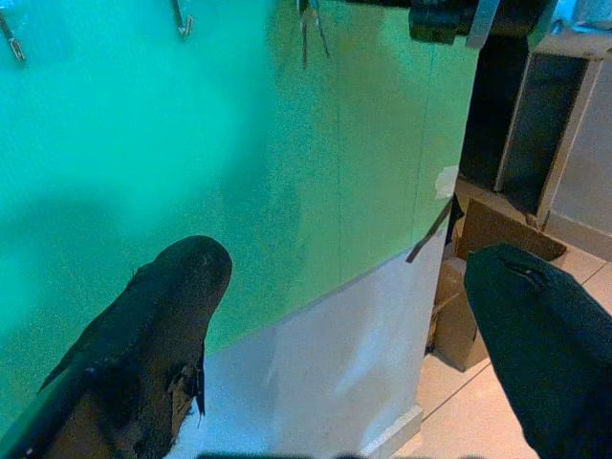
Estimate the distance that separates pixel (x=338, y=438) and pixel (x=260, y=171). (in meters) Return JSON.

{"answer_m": 0.583}

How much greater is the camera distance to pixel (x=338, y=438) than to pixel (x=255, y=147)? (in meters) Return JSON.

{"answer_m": 0.396}

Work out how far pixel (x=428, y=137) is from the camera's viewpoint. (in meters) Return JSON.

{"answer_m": 0.439}

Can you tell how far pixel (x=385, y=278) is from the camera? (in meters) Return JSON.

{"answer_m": 0.527}

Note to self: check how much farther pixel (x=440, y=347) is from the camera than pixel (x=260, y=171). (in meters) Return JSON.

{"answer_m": 0.650}

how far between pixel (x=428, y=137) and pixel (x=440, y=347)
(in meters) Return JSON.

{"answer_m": 0.695}

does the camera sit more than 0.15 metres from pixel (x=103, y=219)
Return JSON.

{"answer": true}

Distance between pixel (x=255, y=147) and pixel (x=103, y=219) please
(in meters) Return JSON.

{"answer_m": 0.122}

